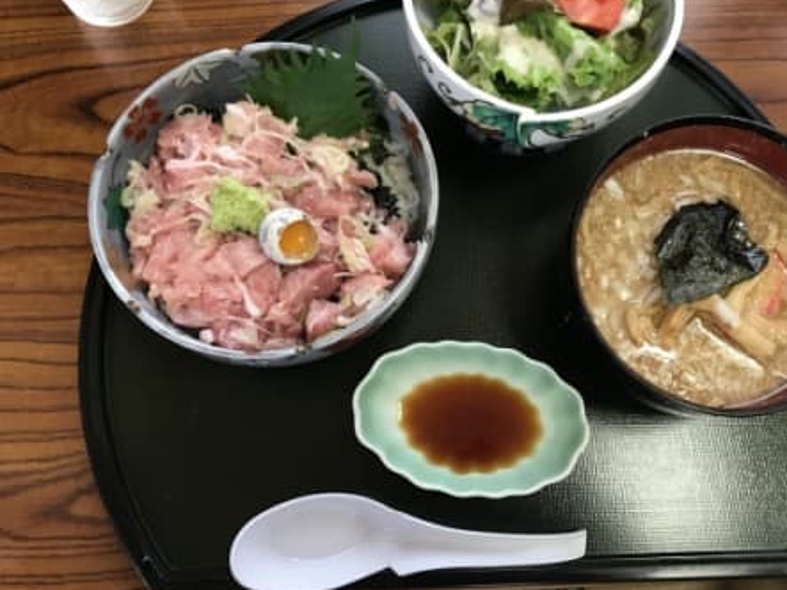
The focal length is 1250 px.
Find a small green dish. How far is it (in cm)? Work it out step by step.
Location: (476, 363)
Edges: (354, 397), (588, 438)
Span in pixels = sqrt((588 - 354)**2 + (438 - 397)**2) = 238 px
Actual span ~ 11.3 cm
Depth = focal length * actual span / span in pixels = 1250 * 11.3 / 238 = 59.3 cm
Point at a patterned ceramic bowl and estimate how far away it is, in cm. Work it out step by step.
Location: (215, 93)
Edges: (98, 164), (432, 231)
Span in pixels = sqrt((432 - 98)**2 + (231 - 164)**2) = 341 px
Actual span ~ 16.5 cm
Depth = focal length * actual span / span in pixels = 1250 * 16.5 / 341 = 60.5 cm
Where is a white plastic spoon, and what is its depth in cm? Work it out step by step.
Location: (368, 546)
Edges: (230, 550), (585, 542)
Span in pixels = sqrt((585 - 230)**2 + (550 - 542)**2) = 355 px
Actual span ~ 16.4 cm
Depth = focal length * actual span / span in pixels = 1250 * 16.4 / 355 = 57.7 cm
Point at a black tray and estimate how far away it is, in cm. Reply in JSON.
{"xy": [464, 292], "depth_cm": 63.3}
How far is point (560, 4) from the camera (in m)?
0.60
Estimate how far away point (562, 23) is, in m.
0.60
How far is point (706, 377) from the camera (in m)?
0.59
